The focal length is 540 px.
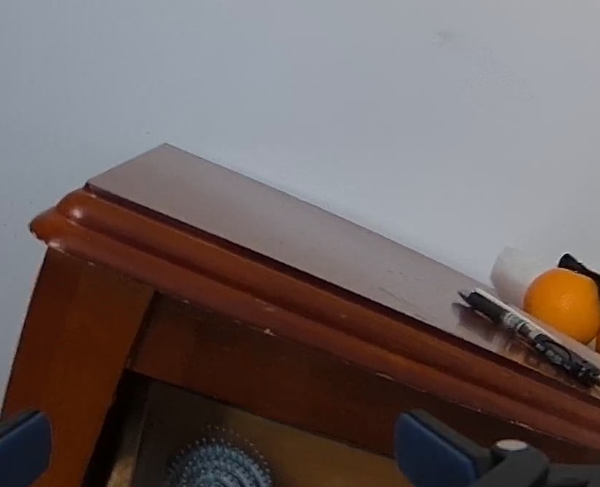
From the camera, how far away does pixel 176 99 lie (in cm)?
55.8

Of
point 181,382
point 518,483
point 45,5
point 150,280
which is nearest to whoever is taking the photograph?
point 518,483

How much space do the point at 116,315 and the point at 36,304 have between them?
0.109ft

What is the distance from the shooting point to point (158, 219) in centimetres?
18.7

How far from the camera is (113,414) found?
0.218 m

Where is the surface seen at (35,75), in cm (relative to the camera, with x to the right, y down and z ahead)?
(-28.8, -19.2, 52.2)

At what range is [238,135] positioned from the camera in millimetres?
578

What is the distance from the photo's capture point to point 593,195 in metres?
0.667

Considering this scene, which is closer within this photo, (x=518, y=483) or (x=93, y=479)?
(x=518, y=483)

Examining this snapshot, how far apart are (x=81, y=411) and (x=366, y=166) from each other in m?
0.466

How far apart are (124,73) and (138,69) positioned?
0.017 m

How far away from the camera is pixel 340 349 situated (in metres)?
0.198

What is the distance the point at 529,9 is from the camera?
1.968 feet

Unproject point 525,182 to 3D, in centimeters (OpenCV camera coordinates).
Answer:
(29.2, -8.1, 64.5)

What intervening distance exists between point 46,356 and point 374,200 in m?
0.470

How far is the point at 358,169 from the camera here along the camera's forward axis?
60.8 cm

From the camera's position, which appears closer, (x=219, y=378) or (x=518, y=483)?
(x=518, y=483)

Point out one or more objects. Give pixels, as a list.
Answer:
- wooden table (253,241)
